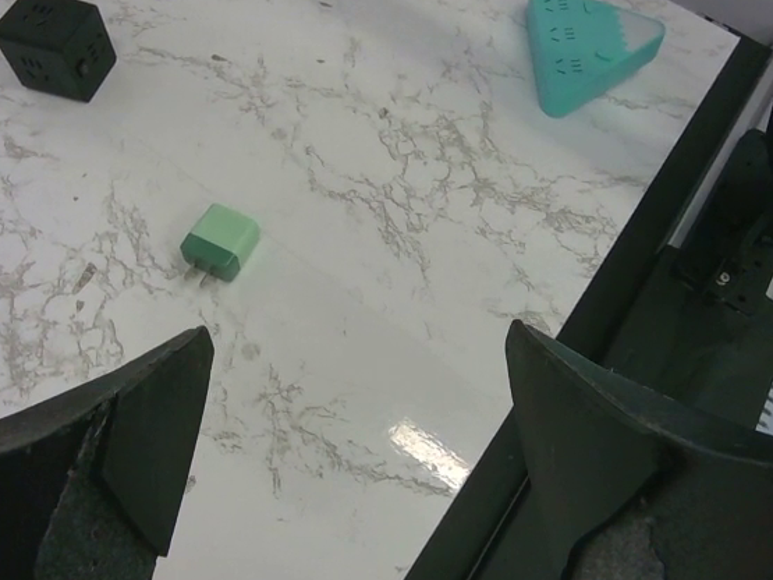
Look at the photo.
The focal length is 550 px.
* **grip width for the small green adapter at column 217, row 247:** 4 cm
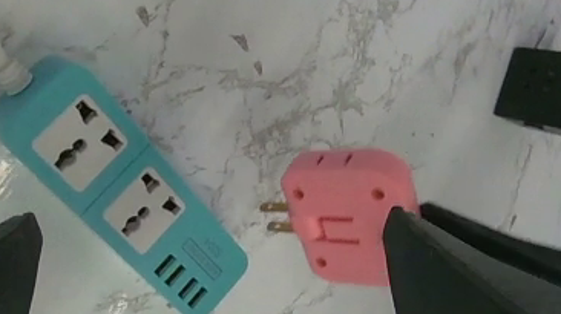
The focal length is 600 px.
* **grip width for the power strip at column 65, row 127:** 5 cm
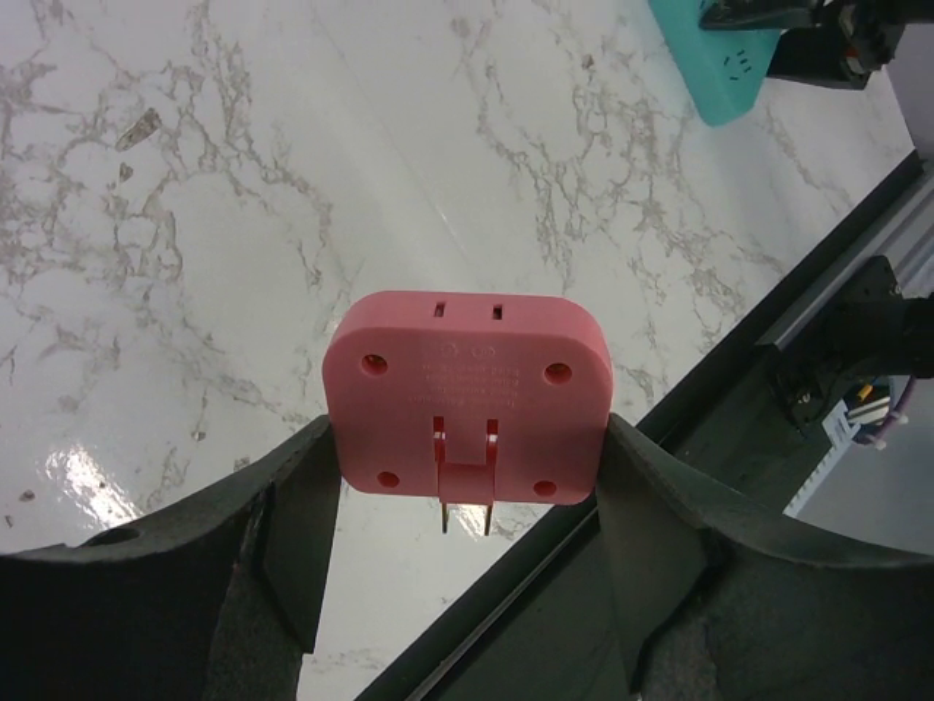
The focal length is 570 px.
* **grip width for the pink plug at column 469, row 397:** 6 cm
